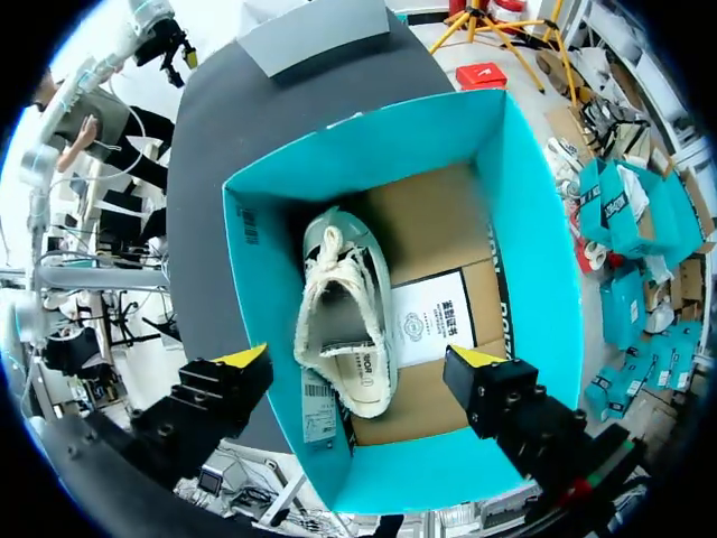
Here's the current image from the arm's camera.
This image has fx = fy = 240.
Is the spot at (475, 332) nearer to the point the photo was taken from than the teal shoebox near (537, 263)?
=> Nope.
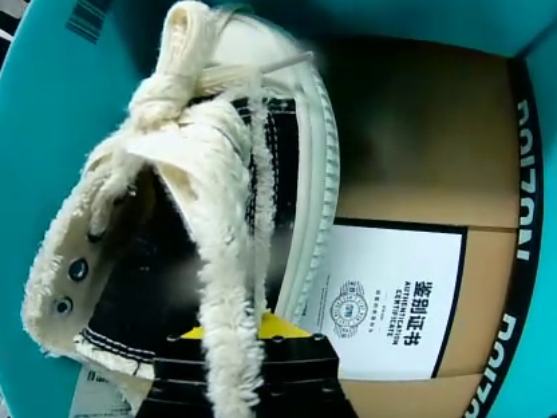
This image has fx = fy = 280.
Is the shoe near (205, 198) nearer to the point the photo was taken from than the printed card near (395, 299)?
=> Yep.
